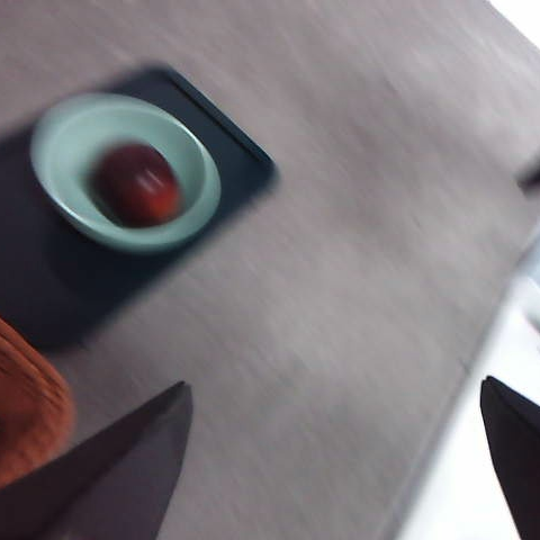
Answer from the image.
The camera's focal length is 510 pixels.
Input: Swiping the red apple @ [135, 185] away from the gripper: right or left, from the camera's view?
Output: left
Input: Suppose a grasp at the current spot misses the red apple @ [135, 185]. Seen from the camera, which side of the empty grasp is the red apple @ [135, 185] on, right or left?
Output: left
